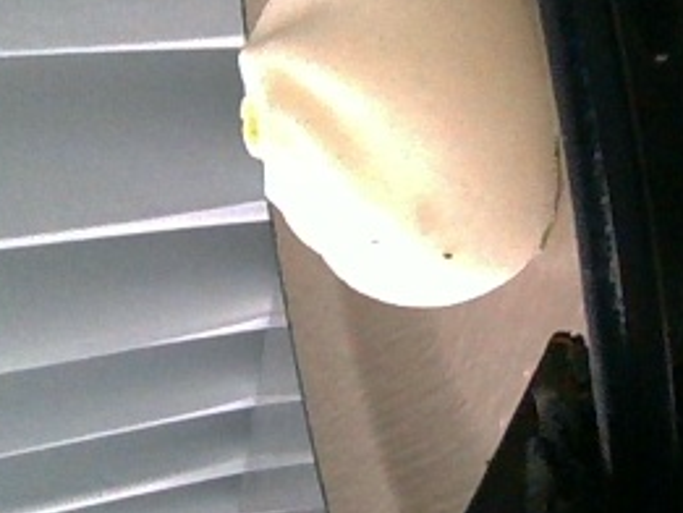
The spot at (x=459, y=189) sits 5.5 inches from the camera.
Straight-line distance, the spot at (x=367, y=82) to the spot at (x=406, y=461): 4.0 inches.
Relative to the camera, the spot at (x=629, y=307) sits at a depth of 2.9 inches.
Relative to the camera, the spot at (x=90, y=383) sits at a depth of 31.8 inches.
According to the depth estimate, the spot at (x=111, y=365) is 31.2 inches from the camera.
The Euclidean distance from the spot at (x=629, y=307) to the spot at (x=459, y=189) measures 2.7 inches.
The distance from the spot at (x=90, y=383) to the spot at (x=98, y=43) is 15.0 inches.
